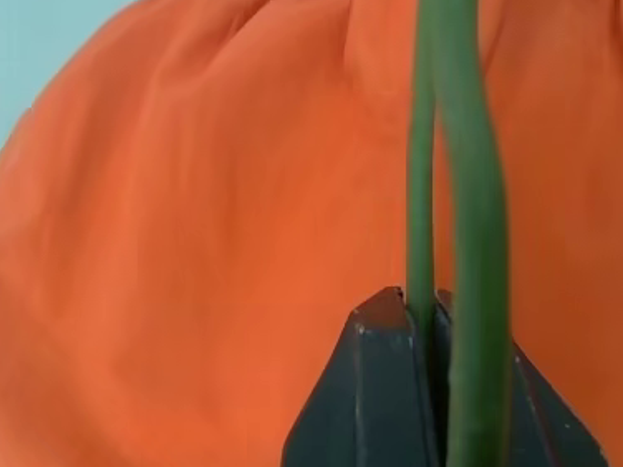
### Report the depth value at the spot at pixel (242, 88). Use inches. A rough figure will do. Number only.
6

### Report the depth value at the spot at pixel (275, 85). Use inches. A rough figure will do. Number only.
6

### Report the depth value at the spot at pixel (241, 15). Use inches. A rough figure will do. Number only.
7

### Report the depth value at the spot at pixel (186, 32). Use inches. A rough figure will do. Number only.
7

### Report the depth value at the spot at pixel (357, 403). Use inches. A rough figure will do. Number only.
3

